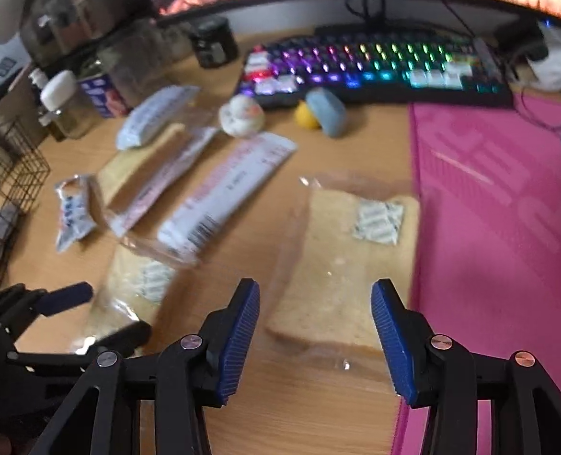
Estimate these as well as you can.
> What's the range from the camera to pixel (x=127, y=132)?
From the viewpoint of this photo, pixel (x=127, y=132) is 10.6 inches away.
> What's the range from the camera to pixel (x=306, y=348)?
From the viewpoint of this photo, pixel (x=306, y=348) is 7.1 inches away.
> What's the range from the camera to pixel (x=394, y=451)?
From the viewpoint of this photo, pixel (x=394, y=451) is 5.2 inches away.
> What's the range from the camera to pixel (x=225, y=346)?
From the viewpoint of this photo, pixel (x=225, y=346) is 3.2 inches away.
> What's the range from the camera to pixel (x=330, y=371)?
From the viewpoint of this photo, pixel (x=330, y=371) is 6.7 inches away.
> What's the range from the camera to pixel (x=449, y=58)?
From the viewpoint of this photo, pixel (x=449, y=58) is 9.6 inches away.
